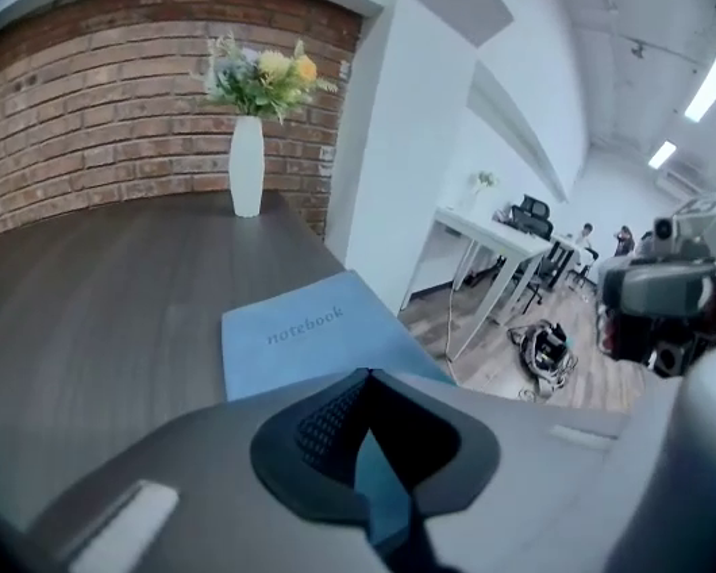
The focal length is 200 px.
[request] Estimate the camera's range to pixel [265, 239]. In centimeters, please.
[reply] 34.7 cm
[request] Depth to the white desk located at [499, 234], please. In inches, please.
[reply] 32.0 in
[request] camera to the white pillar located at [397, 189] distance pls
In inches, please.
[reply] 26.8 in
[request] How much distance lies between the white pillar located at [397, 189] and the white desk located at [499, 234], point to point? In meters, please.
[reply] 0.542 m
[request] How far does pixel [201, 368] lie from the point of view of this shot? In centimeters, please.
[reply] 14.5 cm
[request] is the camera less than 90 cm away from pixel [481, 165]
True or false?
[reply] false
